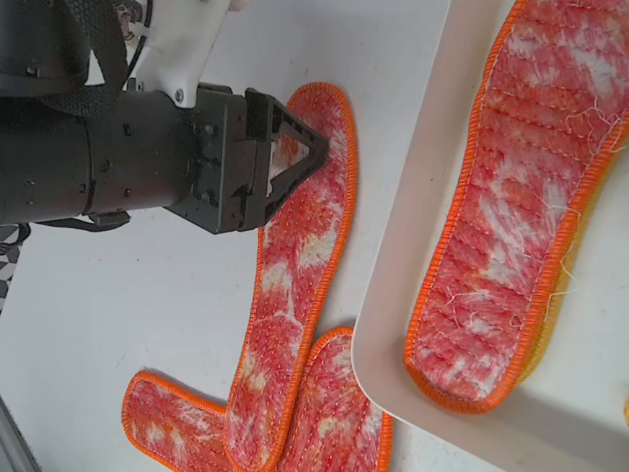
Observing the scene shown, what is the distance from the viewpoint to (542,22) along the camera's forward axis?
25.1 cm

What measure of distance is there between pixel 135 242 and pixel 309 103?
0.646 feet

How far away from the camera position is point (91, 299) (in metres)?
0.440

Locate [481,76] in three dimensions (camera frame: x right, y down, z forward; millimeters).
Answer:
(82, -76, 270)

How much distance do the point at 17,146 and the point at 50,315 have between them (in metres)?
0.358

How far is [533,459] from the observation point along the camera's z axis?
0.219m

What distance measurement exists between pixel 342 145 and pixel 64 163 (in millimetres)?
170

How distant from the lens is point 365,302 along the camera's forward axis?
0.248 m

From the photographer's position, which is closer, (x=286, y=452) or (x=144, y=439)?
(x=286, y=452)

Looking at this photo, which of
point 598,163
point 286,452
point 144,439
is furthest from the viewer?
point 144,439

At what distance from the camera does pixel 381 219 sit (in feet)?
0.983

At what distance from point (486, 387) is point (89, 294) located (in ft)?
1.189

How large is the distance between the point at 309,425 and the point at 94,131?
19.1 cm

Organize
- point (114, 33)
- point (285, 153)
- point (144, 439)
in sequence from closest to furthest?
point (114, 33), point (285, 153), point (144, 439)

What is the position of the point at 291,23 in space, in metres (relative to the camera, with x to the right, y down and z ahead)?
(-0.019, -0.144, 0.360)

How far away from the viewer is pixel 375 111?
31.3cm

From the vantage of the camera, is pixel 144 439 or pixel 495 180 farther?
pixel 144 439

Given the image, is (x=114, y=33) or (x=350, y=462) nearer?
(x=114, y=33)

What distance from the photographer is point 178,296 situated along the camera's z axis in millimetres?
374

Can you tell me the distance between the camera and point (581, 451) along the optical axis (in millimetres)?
223

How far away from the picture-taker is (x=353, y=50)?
0.328 meters

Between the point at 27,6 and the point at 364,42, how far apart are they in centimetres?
21.8

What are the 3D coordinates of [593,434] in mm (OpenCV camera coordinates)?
(113, 78, 224)
